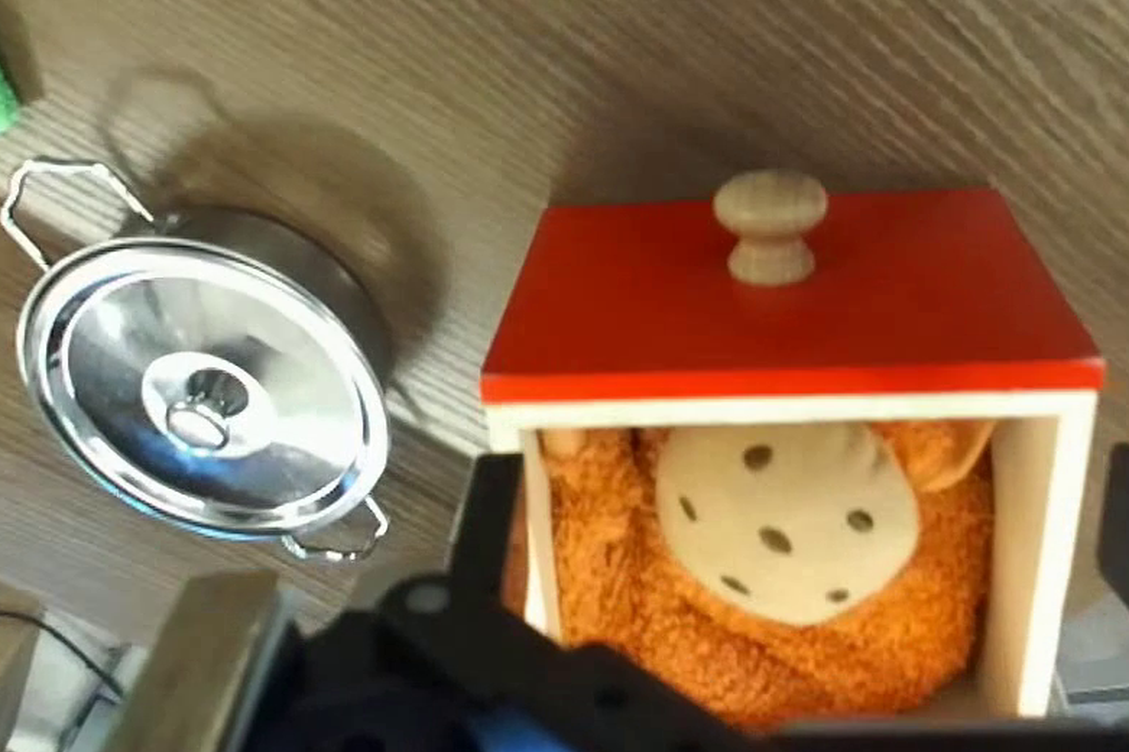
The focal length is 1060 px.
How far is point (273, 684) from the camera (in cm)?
10.1
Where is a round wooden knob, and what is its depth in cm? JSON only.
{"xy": [772, 201], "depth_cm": 21.9}
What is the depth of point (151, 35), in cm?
26.1
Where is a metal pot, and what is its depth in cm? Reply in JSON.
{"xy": [200, 329], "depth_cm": 27.3}
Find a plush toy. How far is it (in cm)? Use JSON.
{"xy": [772, 545], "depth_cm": 21.4}
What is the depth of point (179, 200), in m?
0.29
